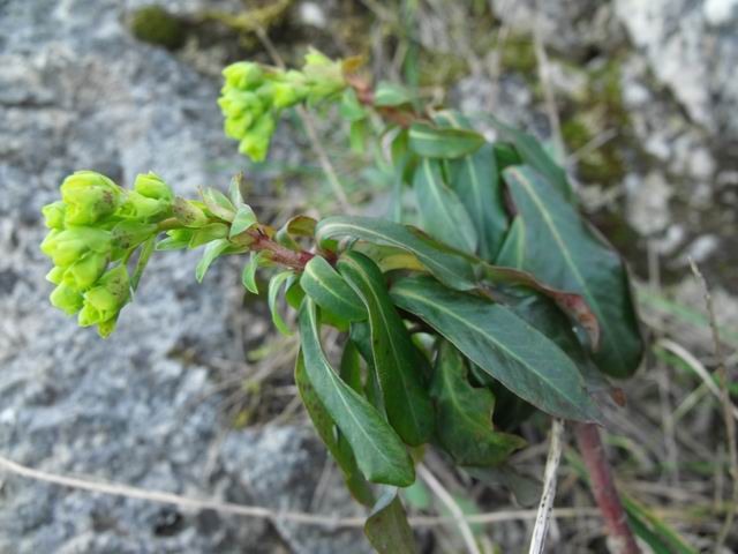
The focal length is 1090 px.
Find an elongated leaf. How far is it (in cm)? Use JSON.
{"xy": [501, 345], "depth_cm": 27.3}
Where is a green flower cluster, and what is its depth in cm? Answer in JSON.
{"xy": [99, 241], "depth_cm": 24.8}
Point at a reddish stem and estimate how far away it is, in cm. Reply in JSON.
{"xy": [279, 251], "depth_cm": 27.2}
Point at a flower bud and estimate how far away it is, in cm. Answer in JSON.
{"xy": [75, 244], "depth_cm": 24.6}
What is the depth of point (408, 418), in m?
0.276
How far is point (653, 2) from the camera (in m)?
0.429
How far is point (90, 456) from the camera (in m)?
0.362
